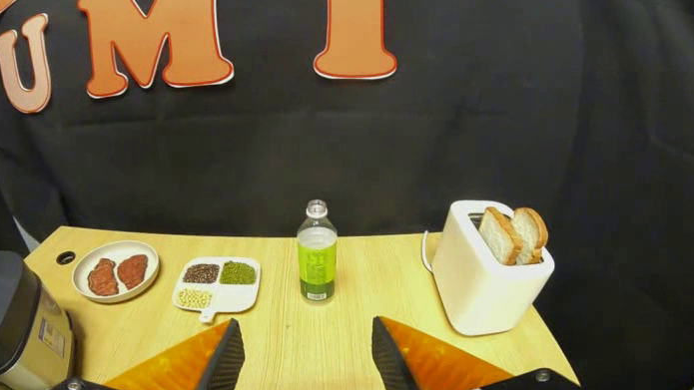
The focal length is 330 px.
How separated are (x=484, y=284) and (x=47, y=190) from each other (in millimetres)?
1158

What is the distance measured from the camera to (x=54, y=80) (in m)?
0.479

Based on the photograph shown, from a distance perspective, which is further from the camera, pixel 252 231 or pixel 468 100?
pixel 252 231

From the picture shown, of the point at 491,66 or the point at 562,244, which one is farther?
the point at 562,244

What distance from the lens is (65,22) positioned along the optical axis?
0.408m

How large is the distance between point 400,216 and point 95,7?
908 millimetres

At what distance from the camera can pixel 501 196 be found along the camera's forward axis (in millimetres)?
754

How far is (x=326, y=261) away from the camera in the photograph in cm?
48.1

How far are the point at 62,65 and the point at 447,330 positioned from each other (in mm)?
1033

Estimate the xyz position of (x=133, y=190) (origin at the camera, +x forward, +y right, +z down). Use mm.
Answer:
(660, -523, -10)

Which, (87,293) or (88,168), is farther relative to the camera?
(88,168)

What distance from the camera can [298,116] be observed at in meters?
0.620

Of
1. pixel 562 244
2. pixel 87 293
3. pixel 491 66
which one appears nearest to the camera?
pixel 87 293

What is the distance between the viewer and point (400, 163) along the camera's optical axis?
0.692 meters

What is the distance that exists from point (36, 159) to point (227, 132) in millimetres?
640

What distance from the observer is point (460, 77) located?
607 mm

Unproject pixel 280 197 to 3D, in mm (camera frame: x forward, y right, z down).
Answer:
(708, -150, 8)

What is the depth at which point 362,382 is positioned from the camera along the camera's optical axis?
1.240 feet

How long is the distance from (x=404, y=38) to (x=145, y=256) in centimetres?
75.3

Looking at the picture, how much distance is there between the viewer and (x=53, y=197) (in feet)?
2.244

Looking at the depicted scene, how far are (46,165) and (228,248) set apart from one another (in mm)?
615

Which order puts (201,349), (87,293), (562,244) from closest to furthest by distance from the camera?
(201,349) → (87,293) → (562,244)

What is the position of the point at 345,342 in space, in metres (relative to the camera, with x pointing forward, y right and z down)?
(0.449, 0.004, 0.260)
